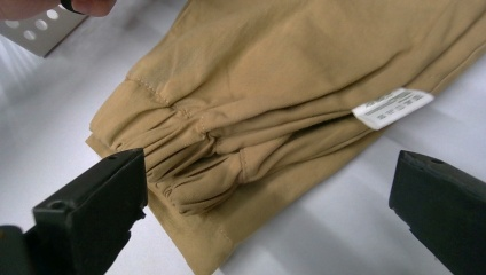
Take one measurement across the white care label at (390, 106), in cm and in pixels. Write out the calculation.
Physical size: about 2.7 cm
Opposite edges: (361, 121), (422, 91)
Size in pixels = sqrt((422 - 361)^2 + (121 - 91)^2) = 68 px
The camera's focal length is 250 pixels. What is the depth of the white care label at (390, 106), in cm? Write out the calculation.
Distance from the camera = focal length * physical size / size in pixels = 250 * 2.7 / 68 = 9.9 cm
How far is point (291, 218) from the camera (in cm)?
11.9
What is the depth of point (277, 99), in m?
0.114
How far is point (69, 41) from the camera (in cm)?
26.4
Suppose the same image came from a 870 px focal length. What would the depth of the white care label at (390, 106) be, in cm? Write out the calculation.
Distance from the camera = focal length * physical size / size in pixels = 870 * 2.7 / 68 = 34.5 cm
